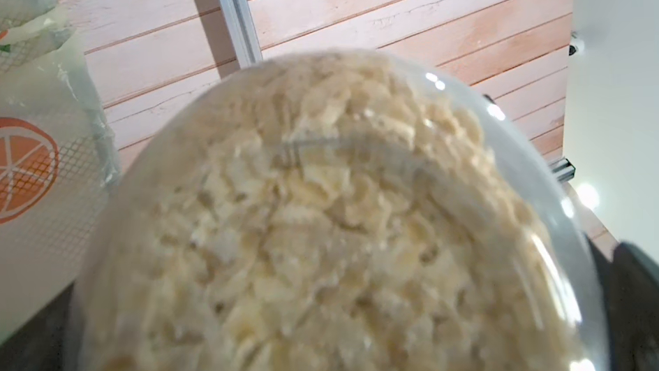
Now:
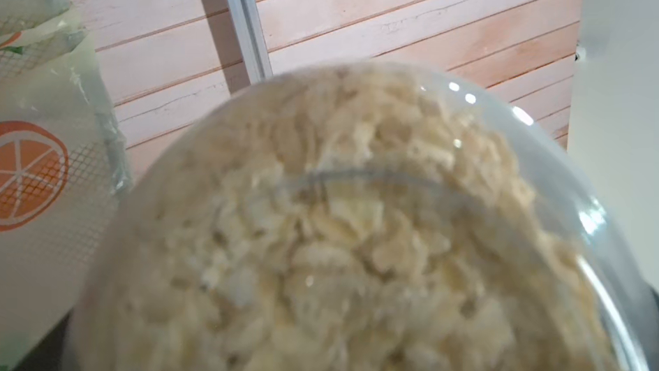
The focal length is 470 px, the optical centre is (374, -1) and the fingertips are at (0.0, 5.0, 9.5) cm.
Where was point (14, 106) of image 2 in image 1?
[3, 103]
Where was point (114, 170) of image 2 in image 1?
[103, 164]
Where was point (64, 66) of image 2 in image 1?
[51, 63]
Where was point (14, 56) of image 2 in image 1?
[2, 54]
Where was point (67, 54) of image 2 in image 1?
[54, 51]
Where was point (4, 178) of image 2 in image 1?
out of view
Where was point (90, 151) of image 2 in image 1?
[79, 145]
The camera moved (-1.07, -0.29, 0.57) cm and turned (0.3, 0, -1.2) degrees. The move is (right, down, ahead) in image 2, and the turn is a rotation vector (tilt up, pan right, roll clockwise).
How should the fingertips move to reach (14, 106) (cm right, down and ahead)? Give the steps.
Same point in image 1: (3, 103)
Lens distortion: small
Without the rotation = (3, 103) rotated by (-0.3, 0, 1.2) degrees = (0, 98)
Shift in x = 0 - 14 = -14 px
Pixels from centre = 0 - 374 = -374 px
Depth = (focal length × move right - pixels from centre × move ahead) / shift = (470 × (-1.07) - (-374) × 0.57) / (-14) = (-502.9 - (-213.18)) / (-14) = -289.72 / (-14) = 20.7 cm
Right of the camera ≈ -15.9 cm
Down from the camera ≈ 4.4 cm
Offset = (right, down, depth) - fingertips = (-15.9, 4.4, 20.7) - (0.0, 5.0, 9.5) = (-15.9, -0.6, 11.2) cm
Between the fingers? no
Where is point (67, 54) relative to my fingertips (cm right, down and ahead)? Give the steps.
Same point in image 1: (54, 51)
Lens distortion: small
Without the rotation = (54, 51) rotated by (-0.3, 0, 1.2) degrees = (53, 47)
Shift in x = 53 - 67 = -14 px
Pixels from centre = 53 - 374 = -321 px
Depth = (focal length × move right - pixels from centre × move ahead) / shift = (470 × (-1.07) - (-321) × 0.57) / (-14) = (-502.9 - (-182.97)) / (-14) = -319.93 / (-14) = 22.9 cm
Right of the camera ≈ -15.0 cm
Down from the camera ≈ 2.5 cm
Offset = (right, down, depth) - fingertips = (-15.0, 2.5, 22.9) - (0.0, 5.0, 9.5) = (-15.0, -2.5, 13.4) cm
Between the fingers? no
